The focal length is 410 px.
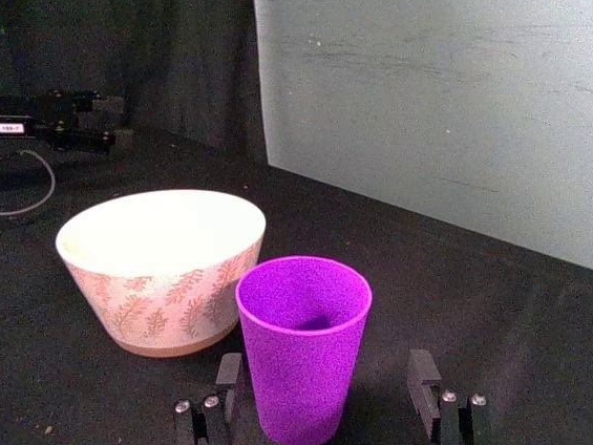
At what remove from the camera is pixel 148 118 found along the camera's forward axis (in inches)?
37.77

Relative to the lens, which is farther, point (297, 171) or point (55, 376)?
point (297, 171)

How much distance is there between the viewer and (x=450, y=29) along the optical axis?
0.687m

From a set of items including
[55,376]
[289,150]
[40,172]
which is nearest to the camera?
[55,376]

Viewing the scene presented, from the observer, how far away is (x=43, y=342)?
0.918 ft

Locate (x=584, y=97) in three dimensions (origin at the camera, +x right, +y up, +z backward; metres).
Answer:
(0.415, 0.181, -0.586)

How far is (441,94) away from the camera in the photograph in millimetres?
731

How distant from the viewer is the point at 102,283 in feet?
0.739

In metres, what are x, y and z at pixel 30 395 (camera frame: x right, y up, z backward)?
(-0.154, -0.100, -0.240)

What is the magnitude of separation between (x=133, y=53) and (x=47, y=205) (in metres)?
0.526

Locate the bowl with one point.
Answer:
[161,263]

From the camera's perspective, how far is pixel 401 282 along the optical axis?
361 mm

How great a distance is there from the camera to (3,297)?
325 mm

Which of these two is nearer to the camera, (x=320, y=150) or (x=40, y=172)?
(x=40, y=172)

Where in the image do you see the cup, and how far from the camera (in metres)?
[304, 350], 0.174 metres

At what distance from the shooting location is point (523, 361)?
27.7 cm

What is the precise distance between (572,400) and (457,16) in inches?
24.64

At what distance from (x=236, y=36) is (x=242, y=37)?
0.049ft

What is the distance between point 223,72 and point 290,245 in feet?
2.184
